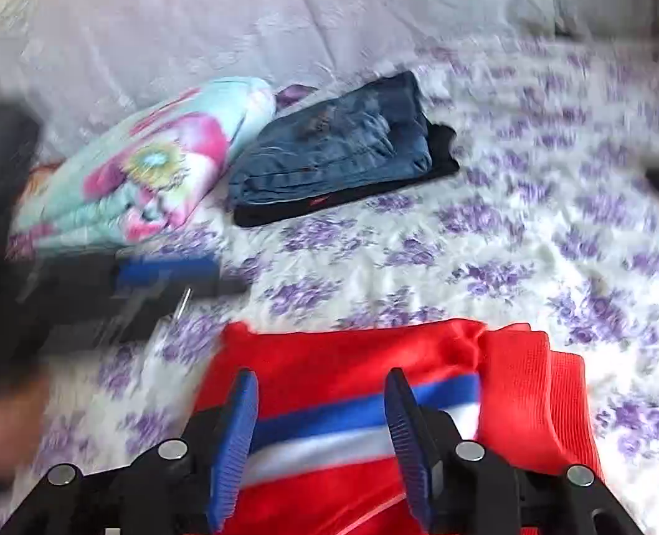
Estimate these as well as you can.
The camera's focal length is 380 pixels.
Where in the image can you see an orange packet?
The camera can't see the orange packet from here.
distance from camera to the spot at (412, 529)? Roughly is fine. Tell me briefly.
About 0.12 m.
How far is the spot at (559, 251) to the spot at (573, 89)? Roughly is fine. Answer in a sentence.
It comes to 0.38 m.
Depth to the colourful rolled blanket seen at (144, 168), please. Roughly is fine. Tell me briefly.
0.42 m.
